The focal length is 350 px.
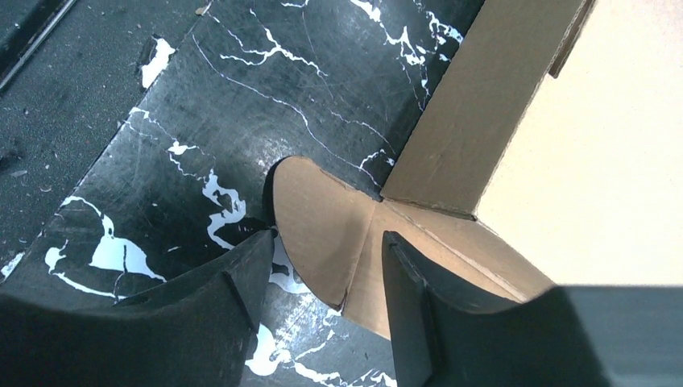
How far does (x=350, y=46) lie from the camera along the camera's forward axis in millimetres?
160

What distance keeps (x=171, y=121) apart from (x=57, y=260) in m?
0.06

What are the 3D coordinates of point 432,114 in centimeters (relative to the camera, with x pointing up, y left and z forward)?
(4.1, -4.4, 17.0)

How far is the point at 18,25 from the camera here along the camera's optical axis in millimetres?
114

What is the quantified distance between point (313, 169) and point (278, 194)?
0.02 metres

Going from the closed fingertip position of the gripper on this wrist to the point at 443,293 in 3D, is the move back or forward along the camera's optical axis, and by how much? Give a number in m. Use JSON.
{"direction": "back", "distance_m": 0.071}

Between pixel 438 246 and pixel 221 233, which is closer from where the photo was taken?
pixel 221 233

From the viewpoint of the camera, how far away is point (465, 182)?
124mm

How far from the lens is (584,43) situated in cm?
12.8

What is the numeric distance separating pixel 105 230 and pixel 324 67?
11.0 cm

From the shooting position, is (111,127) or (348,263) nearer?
(111,127)

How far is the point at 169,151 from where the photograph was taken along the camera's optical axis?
0.13 metres

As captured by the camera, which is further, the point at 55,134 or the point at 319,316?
the point at 319,316

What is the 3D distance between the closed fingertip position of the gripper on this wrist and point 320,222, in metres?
0.009

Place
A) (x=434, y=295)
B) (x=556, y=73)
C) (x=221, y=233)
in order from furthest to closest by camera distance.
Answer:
1. (x=221, y=233)
2. (x=556, y=73)
3. (x=434, y=295)

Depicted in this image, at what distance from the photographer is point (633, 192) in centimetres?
15.1

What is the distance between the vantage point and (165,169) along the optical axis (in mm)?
134

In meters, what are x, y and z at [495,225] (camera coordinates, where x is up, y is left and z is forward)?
(-0.009, -0.052, 0.117)

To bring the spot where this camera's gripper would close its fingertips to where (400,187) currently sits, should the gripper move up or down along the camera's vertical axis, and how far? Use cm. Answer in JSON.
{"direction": "up", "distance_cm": 2.2}

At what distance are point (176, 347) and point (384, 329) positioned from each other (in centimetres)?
13.1

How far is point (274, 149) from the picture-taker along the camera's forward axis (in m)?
0.15

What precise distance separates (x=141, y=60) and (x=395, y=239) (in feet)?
0.38

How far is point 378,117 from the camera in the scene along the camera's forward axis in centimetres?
17.0

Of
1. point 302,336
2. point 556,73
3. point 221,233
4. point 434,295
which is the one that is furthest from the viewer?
point 302,336

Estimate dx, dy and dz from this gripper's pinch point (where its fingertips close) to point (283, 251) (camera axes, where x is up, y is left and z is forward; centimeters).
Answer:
(-0.7, 1.8, 0.8)

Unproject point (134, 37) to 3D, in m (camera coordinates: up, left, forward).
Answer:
(0.059, 0.077, 0.128)

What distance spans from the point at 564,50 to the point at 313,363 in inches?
6.74
